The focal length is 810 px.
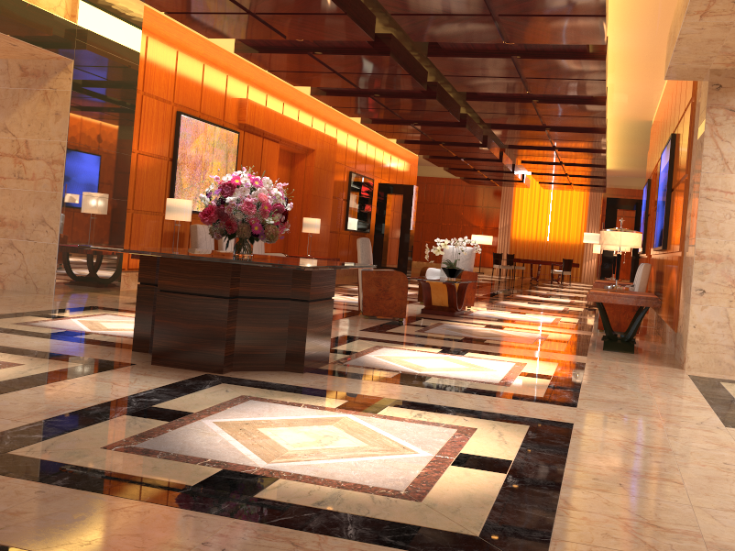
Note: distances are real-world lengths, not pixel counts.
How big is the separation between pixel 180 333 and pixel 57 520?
2.84m

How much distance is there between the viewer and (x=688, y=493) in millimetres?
3367

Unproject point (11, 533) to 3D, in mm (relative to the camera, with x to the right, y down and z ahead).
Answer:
(-1033, 746, 2419)

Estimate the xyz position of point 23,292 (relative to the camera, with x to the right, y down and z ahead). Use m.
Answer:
(-3.97, 0.20, 9.49)

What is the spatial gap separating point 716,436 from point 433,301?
22.0 ft

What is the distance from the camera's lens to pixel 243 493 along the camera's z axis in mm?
2932

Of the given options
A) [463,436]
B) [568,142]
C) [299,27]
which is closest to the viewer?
[463,436]

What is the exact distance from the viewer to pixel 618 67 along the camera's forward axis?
44.0 feet

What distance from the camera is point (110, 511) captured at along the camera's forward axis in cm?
266

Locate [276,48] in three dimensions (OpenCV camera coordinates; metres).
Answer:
(-1.20, -2.99, 10.58)

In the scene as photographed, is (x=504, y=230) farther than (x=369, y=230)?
Yes

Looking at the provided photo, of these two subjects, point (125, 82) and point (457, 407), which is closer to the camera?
point (457, 407)

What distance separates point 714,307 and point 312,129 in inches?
428

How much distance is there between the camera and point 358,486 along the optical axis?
3.12 meters

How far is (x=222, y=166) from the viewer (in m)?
13.2

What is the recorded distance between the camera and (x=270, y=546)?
246 centimetres

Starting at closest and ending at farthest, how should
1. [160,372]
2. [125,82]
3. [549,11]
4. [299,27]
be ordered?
[160,372], [549,11], [299,27], [125,82]

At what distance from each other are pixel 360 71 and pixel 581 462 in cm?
847

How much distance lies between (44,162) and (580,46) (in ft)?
21.0

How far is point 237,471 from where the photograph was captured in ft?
10.5

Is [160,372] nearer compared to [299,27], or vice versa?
[160,372]

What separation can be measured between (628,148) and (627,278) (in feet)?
29.6

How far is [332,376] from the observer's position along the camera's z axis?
5.52 m
